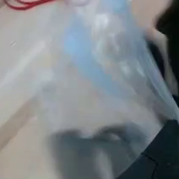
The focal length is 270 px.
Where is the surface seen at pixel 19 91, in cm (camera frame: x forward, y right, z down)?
(29.1, -6.7, 0.2)

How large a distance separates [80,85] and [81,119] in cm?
3.8

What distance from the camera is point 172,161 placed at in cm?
6.7

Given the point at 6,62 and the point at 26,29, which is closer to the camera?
the point at 6,62

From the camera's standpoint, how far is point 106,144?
0.26 metres

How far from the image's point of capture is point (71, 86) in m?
0.29

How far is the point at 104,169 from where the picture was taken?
25.3cm

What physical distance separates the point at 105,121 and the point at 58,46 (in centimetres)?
10.3

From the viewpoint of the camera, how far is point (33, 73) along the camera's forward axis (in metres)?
0.30

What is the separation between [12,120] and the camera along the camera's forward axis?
277mm

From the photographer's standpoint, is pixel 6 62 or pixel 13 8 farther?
pixel 13 8

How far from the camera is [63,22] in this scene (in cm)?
33.4

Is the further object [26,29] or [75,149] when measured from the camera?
[26,29]

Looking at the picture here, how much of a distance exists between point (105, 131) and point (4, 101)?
0.10 meters

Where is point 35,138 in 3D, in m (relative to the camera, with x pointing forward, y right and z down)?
(0.268, -0.047, 0.045)

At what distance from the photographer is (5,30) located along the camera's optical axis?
0.33m

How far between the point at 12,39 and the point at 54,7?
64 millimetres
